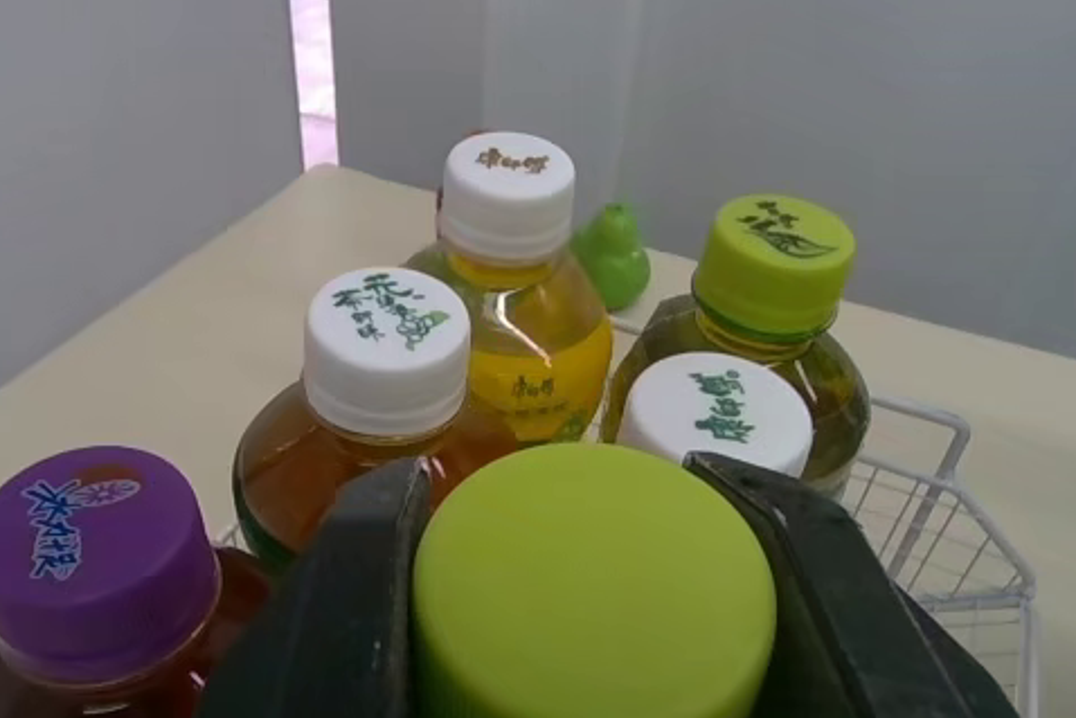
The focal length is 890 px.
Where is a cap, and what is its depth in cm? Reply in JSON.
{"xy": [91, 554], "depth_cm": 12.2}
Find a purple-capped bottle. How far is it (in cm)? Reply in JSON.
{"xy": [115, 608], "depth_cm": 11.9}
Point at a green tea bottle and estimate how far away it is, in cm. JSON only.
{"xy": [773, 273], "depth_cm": 18.4}
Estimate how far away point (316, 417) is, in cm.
17.4
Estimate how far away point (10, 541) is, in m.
0.122
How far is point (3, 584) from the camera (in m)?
0.118
